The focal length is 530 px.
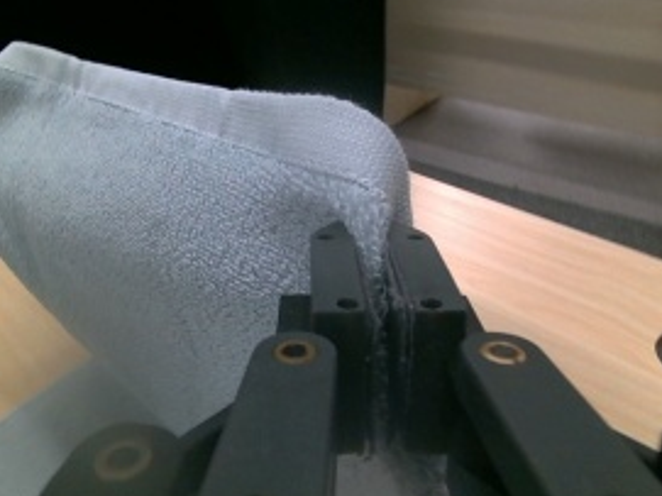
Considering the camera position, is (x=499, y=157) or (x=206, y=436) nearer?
(x=206, y=436)

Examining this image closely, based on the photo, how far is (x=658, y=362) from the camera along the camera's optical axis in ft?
1.164

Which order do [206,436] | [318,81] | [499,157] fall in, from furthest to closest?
[499,157]
[318,81]
[206,436]

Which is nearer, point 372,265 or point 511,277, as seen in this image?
point 372,265

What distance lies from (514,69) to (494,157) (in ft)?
1.177

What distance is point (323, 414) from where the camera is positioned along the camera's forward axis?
5.9 centimetres

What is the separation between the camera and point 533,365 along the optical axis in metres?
0.068

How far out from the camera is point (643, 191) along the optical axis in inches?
59.84

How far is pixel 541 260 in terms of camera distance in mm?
445

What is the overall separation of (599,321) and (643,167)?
1459 millimetres

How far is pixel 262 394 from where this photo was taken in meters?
0.062

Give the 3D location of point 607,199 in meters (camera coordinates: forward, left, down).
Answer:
(1.525, -0.787, -0.140)

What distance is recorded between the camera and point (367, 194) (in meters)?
0.119

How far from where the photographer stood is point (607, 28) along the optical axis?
1.273 metres

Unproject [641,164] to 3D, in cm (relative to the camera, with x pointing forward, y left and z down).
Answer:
(161.2, -93.7, -25.2)

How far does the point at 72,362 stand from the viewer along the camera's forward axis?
0.420 m

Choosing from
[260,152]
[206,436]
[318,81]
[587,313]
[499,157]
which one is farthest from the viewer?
[499,157]

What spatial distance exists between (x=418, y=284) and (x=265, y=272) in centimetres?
5.7

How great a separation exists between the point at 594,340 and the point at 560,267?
7.8 centimetres

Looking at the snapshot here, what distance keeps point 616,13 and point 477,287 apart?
1139mm

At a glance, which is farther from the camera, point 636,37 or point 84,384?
point 636,37

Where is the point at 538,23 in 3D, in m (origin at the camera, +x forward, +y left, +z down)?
(1.381, -0.543, -0.589)

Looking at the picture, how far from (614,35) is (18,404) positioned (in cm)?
141.5
